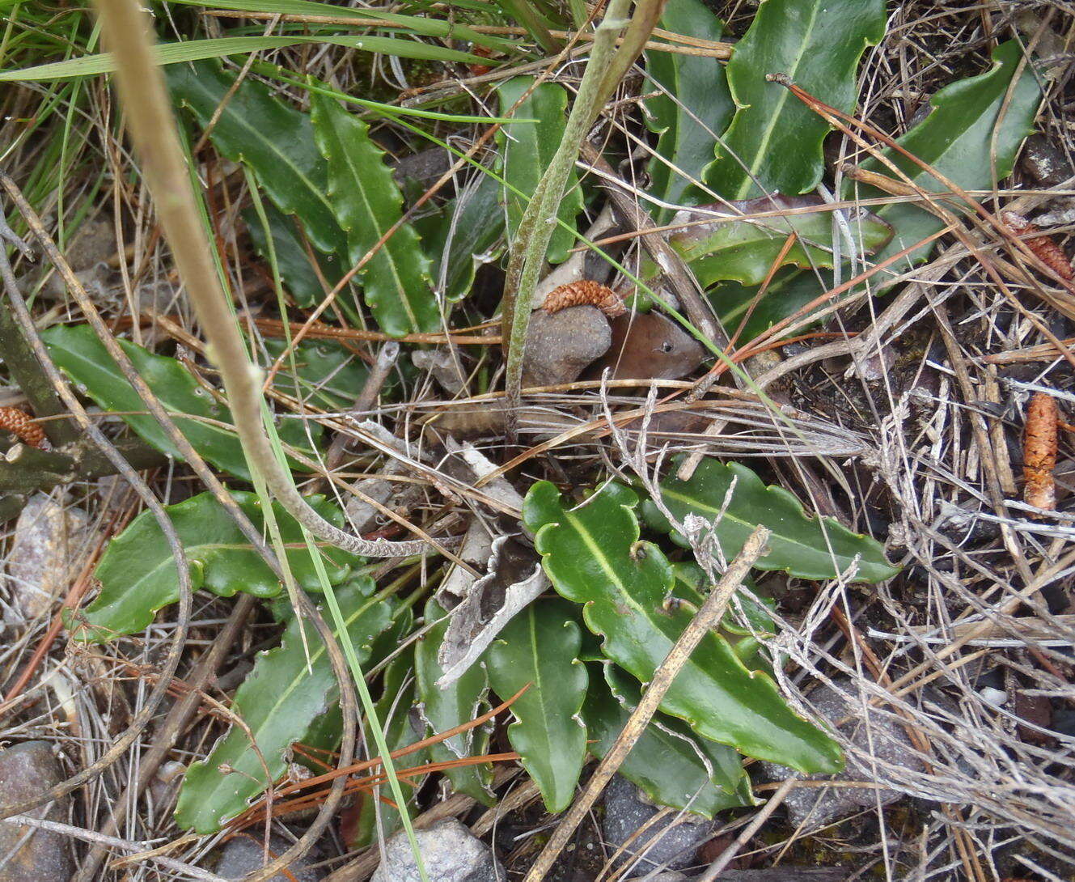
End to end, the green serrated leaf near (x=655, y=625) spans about 75 millimeters.
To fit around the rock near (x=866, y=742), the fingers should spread 27 millimeters.
